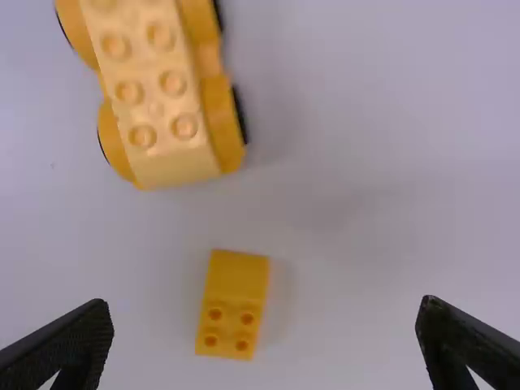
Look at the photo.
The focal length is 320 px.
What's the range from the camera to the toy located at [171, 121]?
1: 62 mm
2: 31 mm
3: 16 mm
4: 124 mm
4
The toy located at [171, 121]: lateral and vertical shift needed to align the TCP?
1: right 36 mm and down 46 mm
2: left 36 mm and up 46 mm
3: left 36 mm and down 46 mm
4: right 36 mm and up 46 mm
2
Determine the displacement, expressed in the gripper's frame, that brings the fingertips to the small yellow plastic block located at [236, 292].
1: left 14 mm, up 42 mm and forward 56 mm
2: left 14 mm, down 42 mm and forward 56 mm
2
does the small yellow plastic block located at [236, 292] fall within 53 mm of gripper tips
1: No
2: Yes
1
